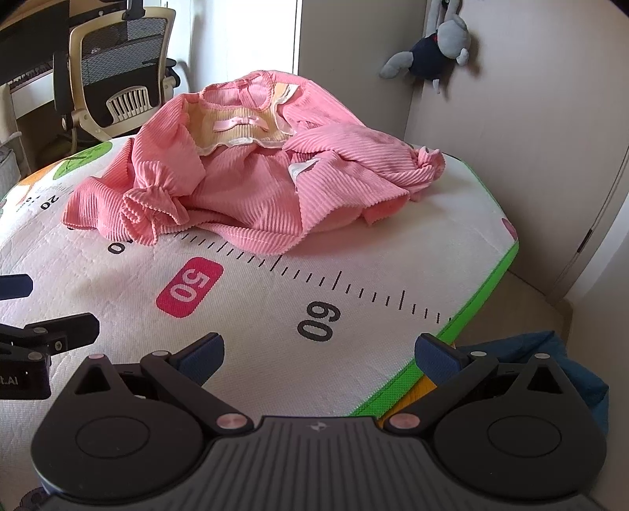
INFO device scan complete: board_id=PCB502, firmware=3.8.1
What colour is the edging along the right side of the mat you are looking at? The edging is green.
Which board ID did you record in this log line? The board ID is PCB502.
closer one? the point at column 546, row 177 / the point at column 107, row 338 The point at column 107, row 338
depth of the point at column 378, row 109 0.909 m
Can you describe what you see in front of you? I see a crumpled pink ribbed garment on a white mat printed with ruler marks and numbers, with an office chair and a hanging stuffed toy in the background and my black gripper in the foreground.
